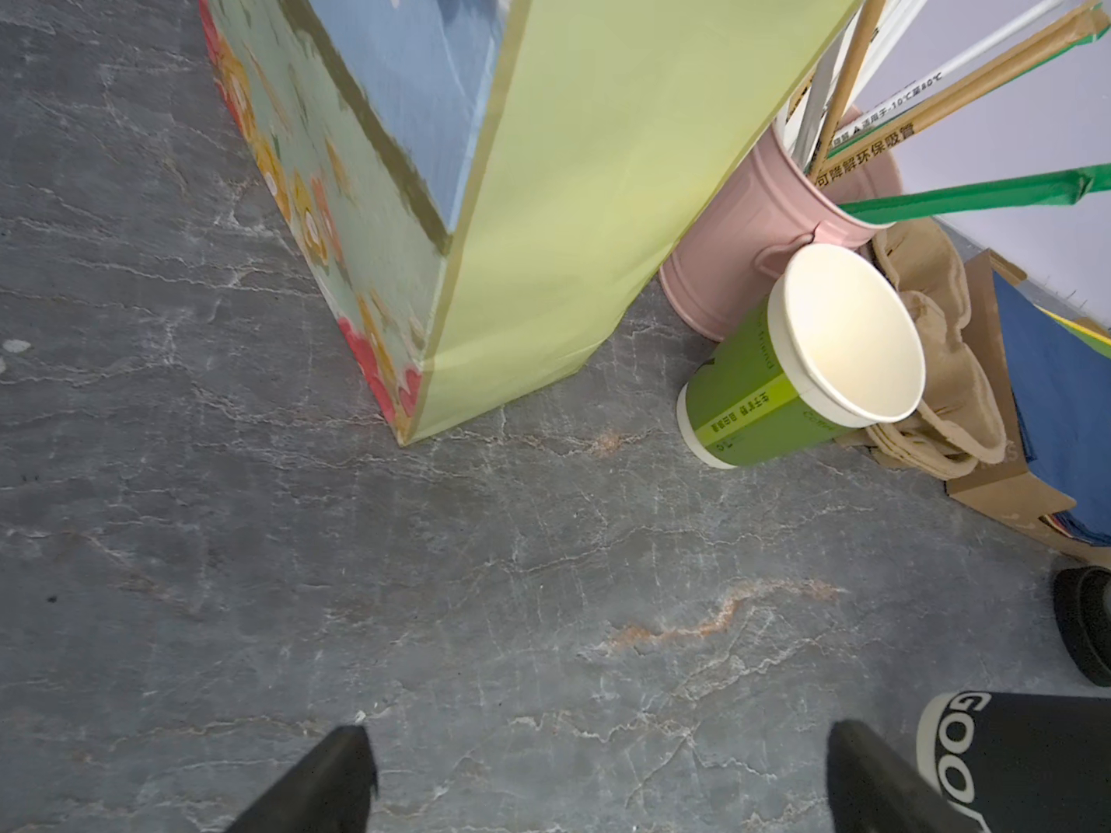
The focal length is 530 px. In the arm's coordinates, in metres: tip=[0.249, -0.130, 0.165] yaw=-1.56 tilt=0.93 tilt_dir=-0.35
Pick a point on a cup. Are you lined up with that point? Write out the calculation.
Cup: pixel (1045, 795)
Going straight down, the gripper lands at: (428, 719)
Gap right in the image ≈ 0.252 m
Gap up in the image ≈ -0.032 m
Image right, in the arm's axes = (cos(yaw), sin(yaw)) = (cos(-1.56), sin(-1.56)) = (0.011, -1.000)
Image up, in the arm's axes = (-sin(yaw), cos(yaw)) = (1.000, 0.011)
Move = gap right * image right + gap up * image up = 0.252 * (0.011, -1.000) + (-0.032) * (1.000, 0.011) = (-0.029, -0.252) m
Target = tip + move = (0.249, -0.130) + (-0.029, -0.252) = (0.220, -0.382) m
Distance to move = sqrt((-0.029)^2 + (-0.252)^2) = 0.254 m
Lined up (within 0.02 m)? 0.254 >= 0.02, so no
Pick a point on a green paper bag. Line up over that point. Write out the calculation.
Green paper bag: pixel (561, 202)
Going straight down, the gripper lands at: (428, 719)
Gap right in the image ≈ -0.005 m (measured in the arm's xy plane; from this camera angle, the point appears right of the landing spot)
Gap up in the image ≈ 0.125 m
Image right, in the arm's axes = (cos(yaw), sin(yaw)) = (cos(-1.56), sin(-1.56)) = (0.011, -1.000)
Image up, in the arm's axes = (-sin(yaw), cos(yaw)) = (1.000, 0.011)
Move = gap right * image right + gap up * image up = -0.005 * (0.011, -1.000) + 0.125 * (1.000, 0.011) = (0.125, 0.006) m
Target = tip + move = (0.249, -0.130) + (0.125, 0.006) = (0.374, -0.124) m
Distance to move = sqrt(0.125^2 + 0.006^2) = 0.125 m
Lined up already (within 0.02 m)? 0.125 >= 0.02, so no
